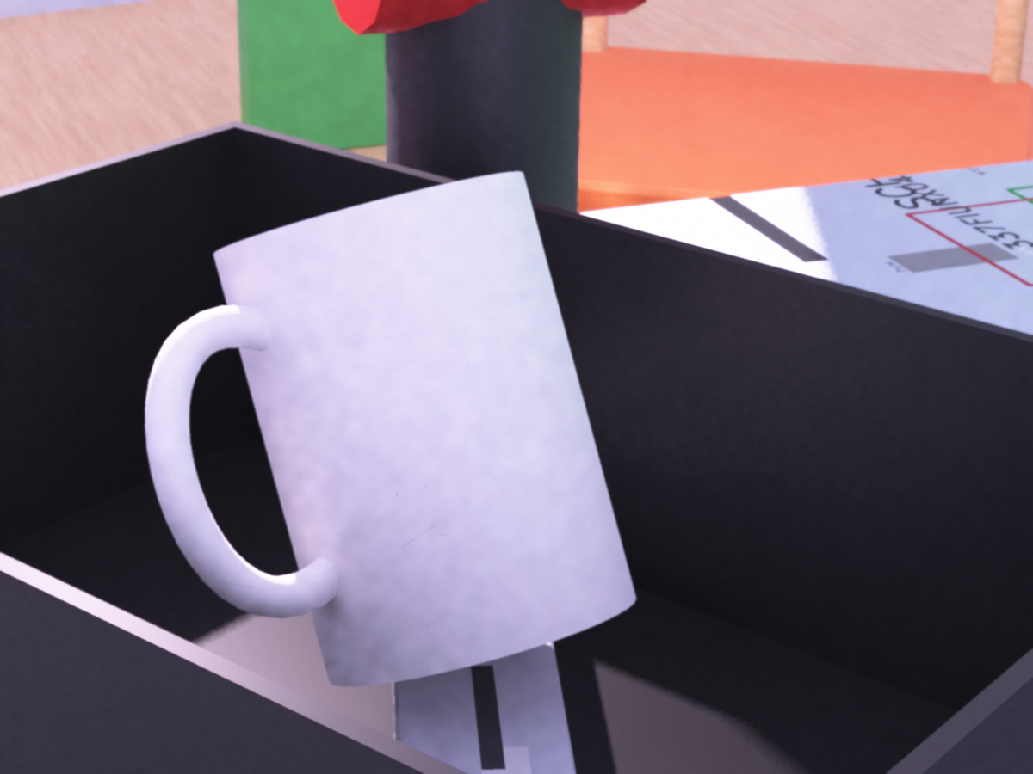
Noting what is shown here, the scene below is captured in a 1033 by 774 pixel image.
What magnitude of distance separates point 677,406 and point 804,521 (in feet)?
0.17

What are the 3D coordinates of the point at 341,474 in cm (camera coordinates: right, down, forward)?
(-4.1, 2.1, 50.5)

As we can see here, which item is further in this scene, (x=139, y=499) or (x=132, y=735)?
(x=139, y=499)

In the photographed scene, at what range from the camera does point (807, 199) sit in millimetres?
1055

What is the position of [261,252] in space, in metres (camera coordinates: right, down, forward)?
(-0.060, -0.032, 0.507)

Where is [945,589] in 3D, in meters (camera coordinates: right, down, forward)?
(0.121, 0.057, 0.607)

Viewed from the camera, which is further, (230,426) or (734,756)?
(230,426)

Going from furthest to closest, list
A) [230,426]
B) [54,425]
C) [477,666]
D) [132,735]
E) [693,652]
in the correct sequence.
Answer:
1. [230,426]
2. [54,425]
3. [693,652]
4. [477,666]
5. [132,735]

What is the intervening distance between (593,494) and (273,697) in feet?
0.47

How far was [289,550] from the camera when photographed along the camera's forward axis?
701mm

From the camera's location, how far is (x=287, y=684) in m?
0.62

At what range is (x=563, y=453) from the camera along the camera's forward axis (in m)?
0.52

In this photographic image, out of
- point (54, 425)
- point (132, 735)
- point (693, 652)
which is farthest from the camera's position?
point (54, 425)

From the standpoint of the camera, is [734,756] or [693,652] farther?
[693,652]

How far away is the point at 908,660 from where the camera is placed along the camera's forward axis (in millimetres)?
623

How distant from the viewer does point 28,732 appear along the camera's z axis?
45.4 cm

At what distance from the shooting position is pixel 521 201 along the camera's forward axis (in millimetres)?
523

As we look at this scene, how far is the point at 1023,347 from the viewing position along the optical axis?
1.861ft

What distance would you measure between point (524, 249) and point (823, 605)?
17.7 cm

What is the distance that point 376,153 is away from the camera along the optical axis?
3249 millimetres

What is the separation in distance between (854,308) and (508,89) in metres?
0.19

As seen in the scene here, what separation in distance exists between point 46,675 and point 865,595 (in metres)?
0.27

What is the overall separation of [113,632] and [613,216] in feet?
2.07
